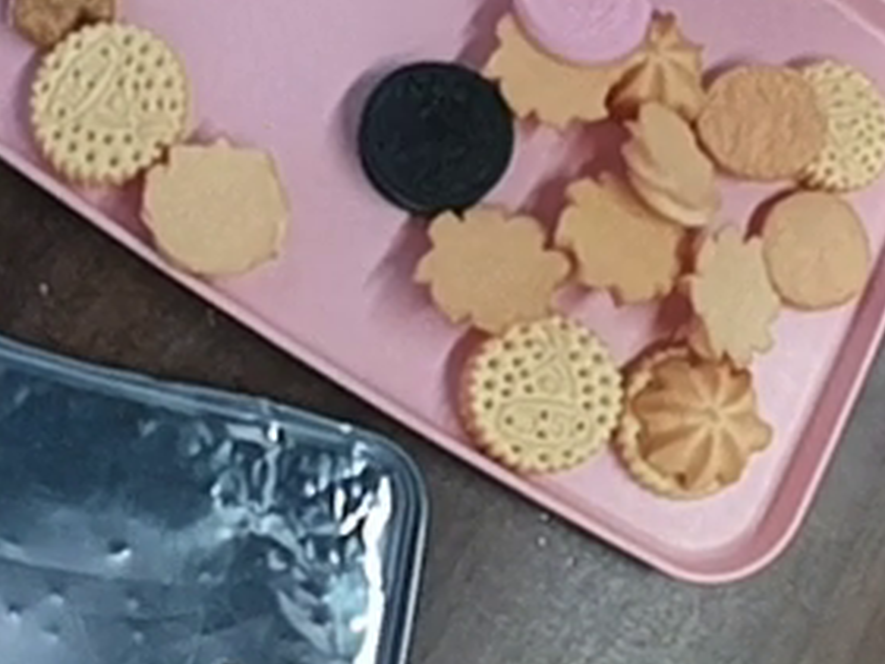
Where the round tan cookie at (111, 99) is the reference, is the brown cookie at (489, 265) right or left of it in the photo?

right

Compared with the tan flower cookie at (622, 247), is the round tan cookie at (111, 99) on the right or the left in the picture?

left

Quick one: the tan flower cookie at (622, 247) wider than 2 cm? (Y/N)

Y

